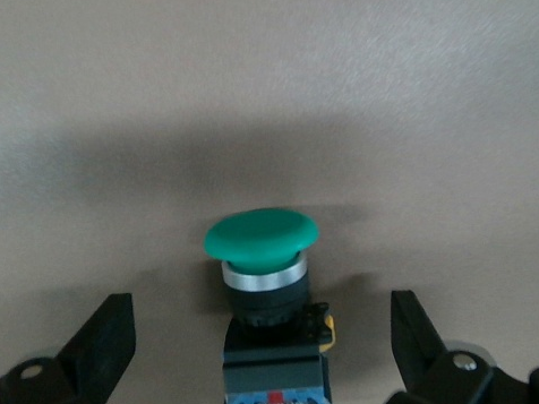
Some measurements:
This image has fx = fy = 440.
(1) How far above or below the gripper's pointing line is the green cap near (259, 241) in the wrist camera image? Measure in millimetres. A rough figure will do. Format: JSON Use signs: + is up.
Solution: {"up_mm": 28}
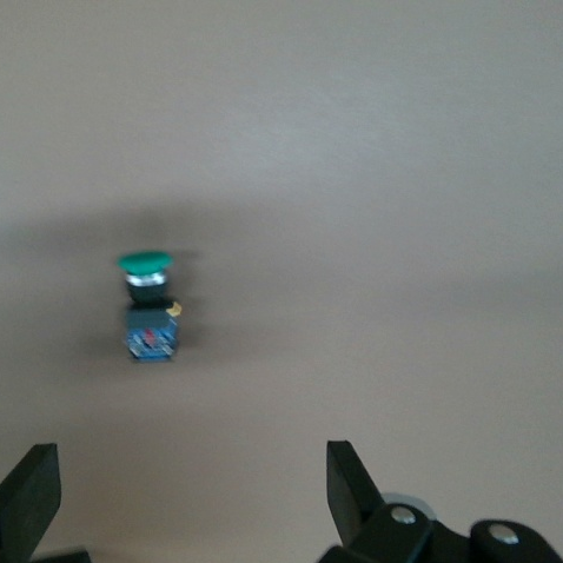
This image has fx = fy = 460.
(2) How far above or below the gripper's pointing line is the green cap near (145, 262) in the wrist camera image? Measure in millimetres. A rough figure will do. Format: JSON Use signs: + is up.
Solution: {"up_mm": 56}
